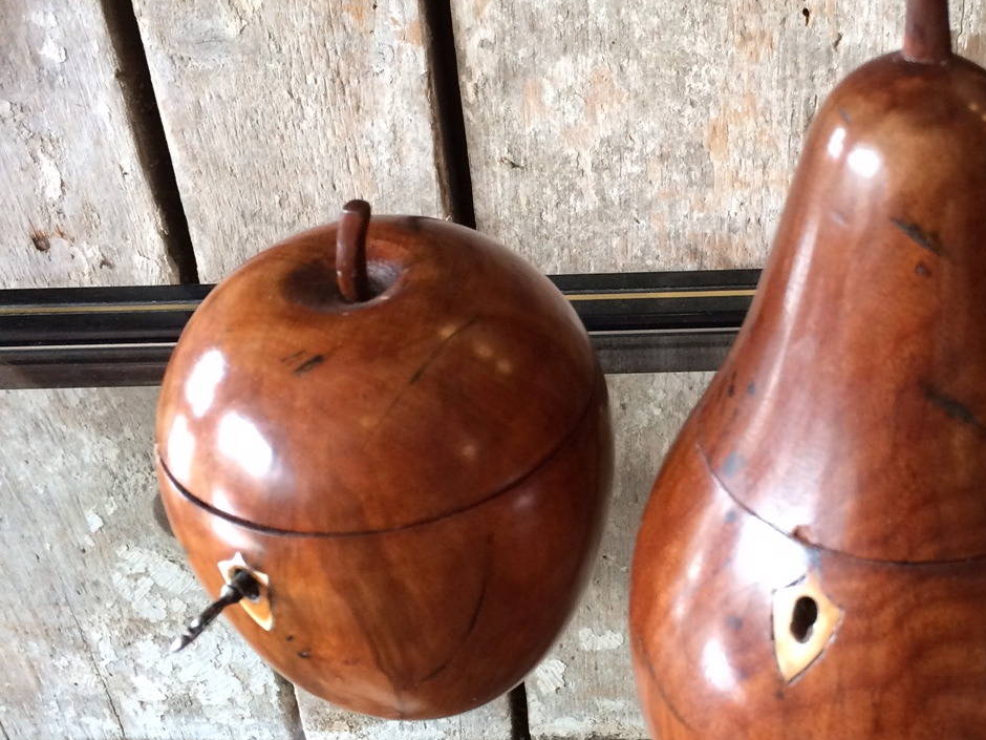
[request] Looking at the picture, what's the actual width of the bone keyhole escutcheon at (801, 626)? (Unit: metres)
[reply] 0.011 metres
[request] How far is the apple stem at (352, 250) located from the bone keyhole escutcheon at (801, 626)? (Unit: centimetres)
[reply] 11.0 centimetres
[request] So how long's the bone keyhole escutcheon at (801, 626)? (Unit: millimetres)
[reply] 19 millimetres
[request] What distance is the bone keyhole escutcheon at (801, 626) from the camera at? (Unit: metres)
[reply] 0.374 metres
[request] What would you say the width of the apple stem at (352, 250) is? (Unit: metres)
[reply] 0.006 metres
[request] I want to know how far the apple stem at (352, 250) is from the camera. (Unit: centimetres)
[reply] 40.4 centimetres
